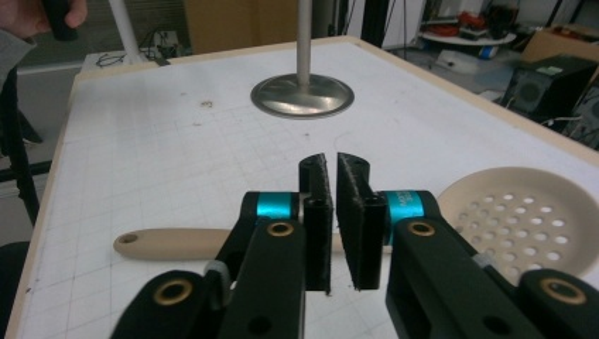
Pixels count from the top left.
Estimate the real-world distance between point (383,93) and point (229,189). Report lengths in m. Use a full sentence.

The distance separating point (383,93) and point (229,189) is roughly 0.283 m.

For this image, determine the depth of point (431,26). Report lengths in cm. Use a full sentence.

From the lens, point (431,26) is about 264.8 cm away.

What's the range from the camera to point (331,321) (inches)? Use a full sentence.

Point (331,321) has a depth from the camera of 7.5 in.

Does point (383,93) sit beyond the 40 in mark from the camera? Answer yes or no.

No.

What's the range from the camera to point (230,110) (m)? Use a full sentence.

The estimated depth of point (230,110) from the camera is 0.408 m.

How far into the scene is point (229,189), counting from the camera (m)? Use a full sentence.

Relative to the camera, point (229,189) sits at a depth of 0.284 m.

